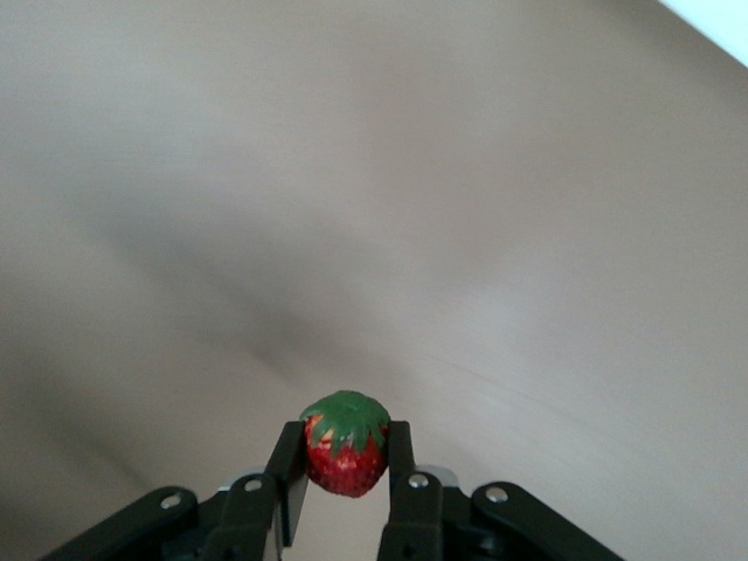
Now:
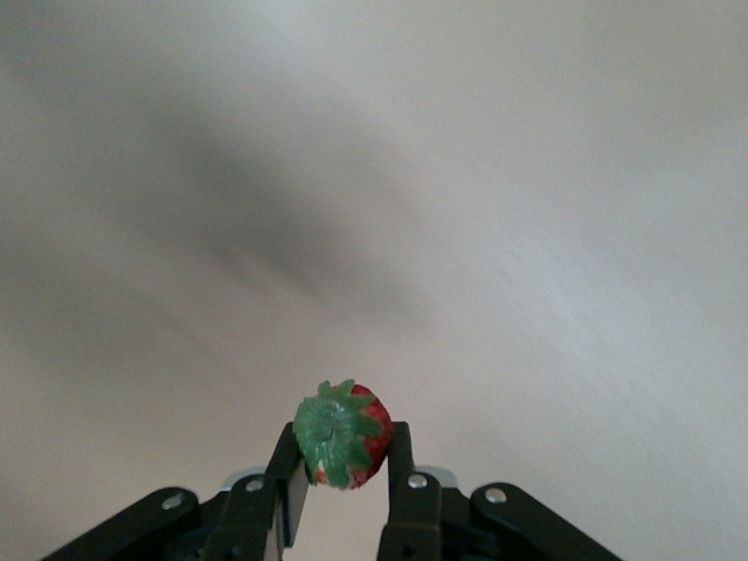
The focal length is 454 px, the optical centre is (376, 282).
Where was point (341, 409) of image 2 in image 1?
moved
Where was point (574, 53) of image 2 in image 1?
[350, 185]
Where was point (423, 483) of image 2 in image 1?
on the gripper
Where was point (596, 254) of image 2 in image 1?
[401, 383]
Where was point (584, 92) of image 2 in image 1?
[365, 222]
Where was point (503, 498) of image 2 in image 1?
on the gripper
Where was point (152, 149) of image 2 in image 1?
out of view
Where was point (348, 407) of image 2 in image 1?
moved
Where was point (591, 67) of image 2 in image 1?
[369, 197]
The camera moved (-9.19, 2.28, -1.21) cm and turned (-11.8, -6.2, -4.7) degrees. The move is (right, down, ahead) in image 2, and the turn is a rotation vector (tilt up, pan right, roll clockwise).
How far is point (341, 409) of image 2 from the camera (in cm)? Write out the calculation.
Match in image 1: it moved, so can't triangulate
Estimated depth ~ 13.9 cm
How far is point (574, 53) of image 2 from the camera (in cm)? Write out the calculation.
Match in image 1: (350, 185)
Lens distortion: small
Corrected for the turn = (350, 185) rotated by (11.8, 6.2, 4.7) degrees = (412, 81)
Shift in x = 412 - 574 = -162 px
Pixels from centre = 412 - 376 = 36 px
Depth = (focal length * move right - pixels from centre * move ahead) / shift = (454 * (-9.19) - 36 * (-1.21)) / (-162) = (-4172.26 - (-43.56)) / (-162) = -4128.7 / (-162) = 25.5 cm
